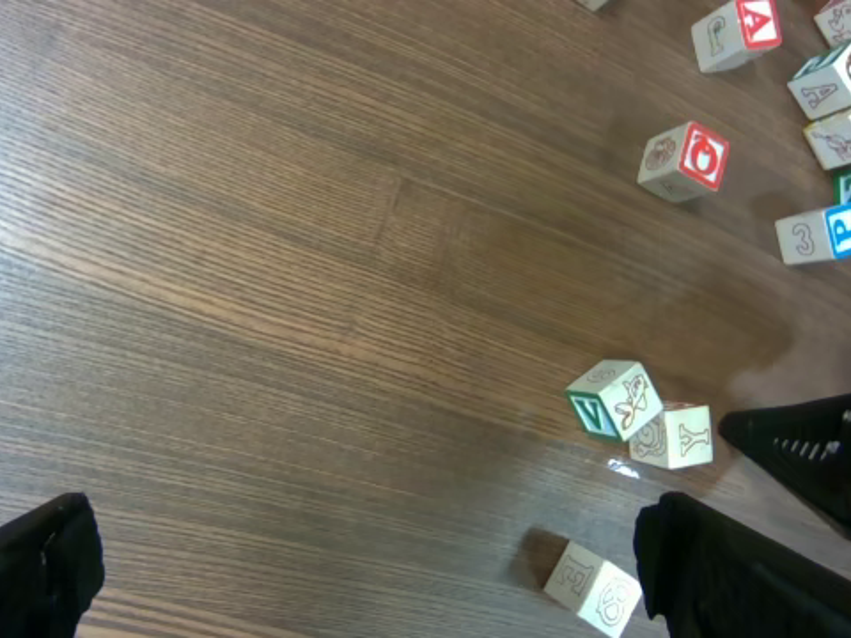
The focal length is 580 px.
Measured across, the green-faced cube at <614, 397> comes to 39 millimeters.
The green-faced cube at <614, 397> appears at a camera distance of 284 millimeters.
